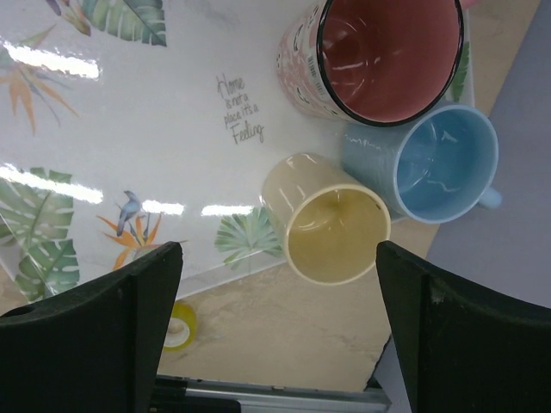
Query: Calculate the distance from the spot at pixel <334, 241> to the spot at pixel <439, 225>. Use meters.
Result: 0.16 m
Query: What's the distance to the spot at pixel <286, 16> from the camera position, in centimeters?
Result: 27 cm
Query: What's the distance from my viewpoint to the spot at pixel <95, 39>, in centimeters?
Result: 25 cm
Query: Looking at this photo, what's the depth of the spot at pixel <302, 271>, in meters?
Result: 0.25 m
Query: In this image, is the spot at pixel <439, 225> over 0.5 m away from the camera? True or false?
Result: false
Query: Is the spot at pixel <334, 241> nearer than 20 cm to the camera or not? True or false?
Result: false
